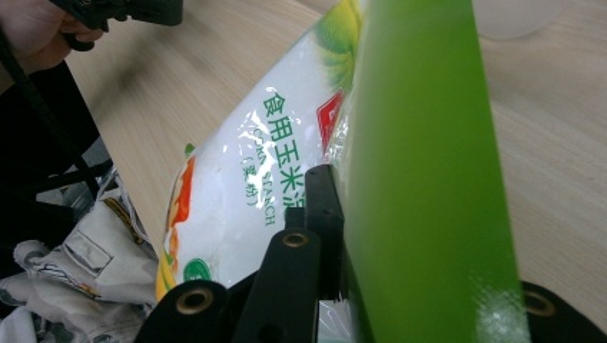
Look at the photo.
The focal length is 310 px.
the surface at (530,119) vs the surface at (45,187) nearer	The surface at (530,119).
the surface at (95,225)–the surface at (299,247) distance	29.7 centimetres.
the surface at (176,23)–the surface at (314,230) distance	26.4 centimetres.
